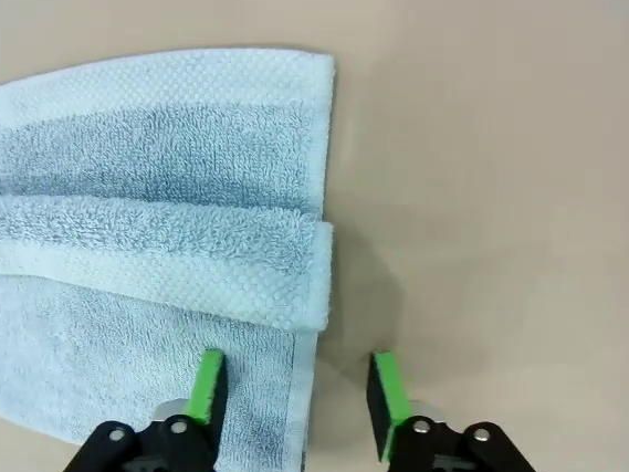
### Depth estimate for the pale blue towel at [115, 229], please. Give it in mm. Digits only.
120

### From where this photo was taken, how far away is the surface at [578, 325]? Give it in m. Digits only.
0.136

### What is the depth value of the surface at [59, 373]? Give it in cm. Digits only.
16.2

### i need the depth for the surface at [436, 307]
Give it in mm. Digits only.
137

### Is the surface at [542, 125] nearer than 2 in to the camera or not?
No

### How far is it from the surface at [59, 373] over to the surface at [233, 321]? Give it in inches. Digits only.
4.2

